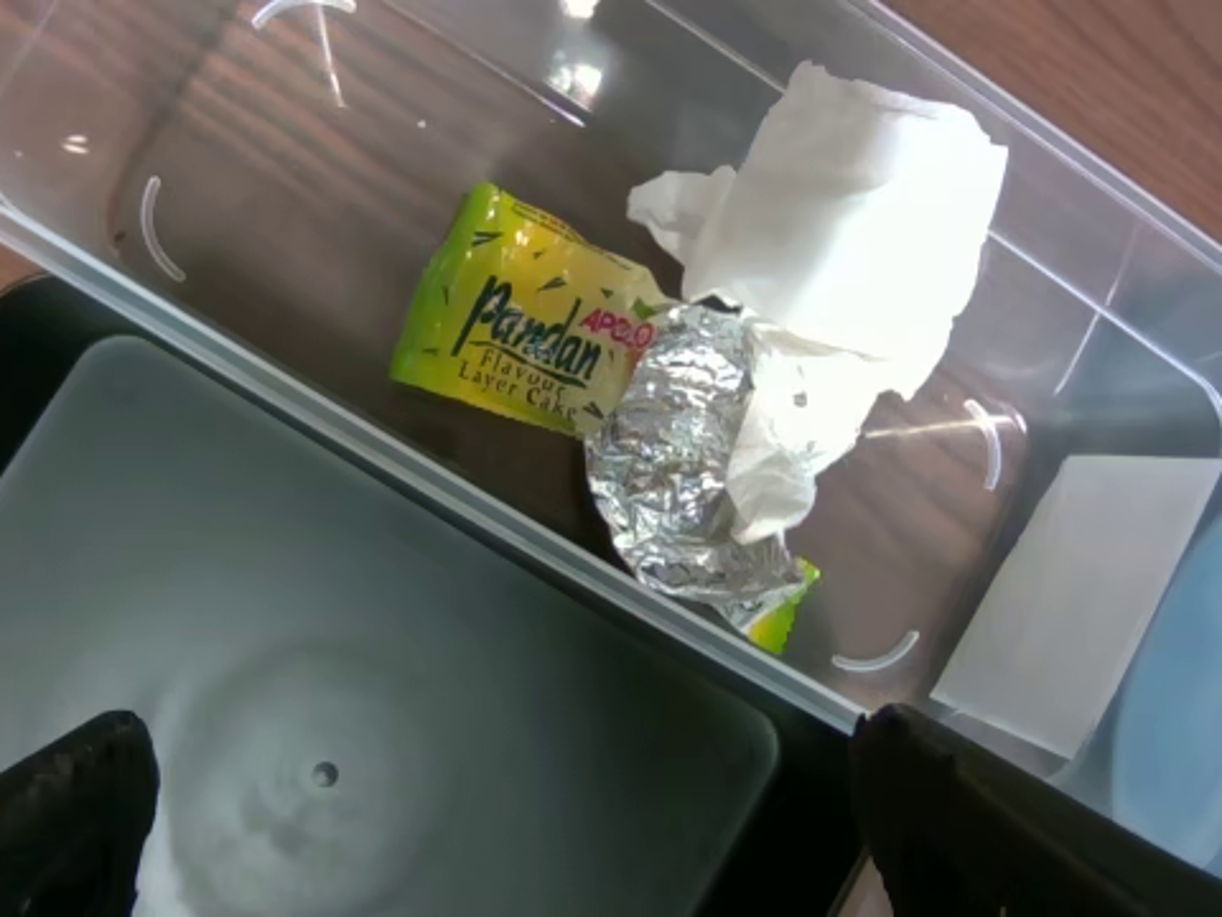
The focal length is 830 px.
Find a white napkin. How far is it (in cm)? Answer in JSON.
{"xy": [826, 238], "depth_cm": 20.0}
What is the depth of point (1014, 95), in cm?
28.2
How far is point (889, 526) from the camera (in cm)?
27.0
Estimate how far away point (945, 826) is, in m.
0.078
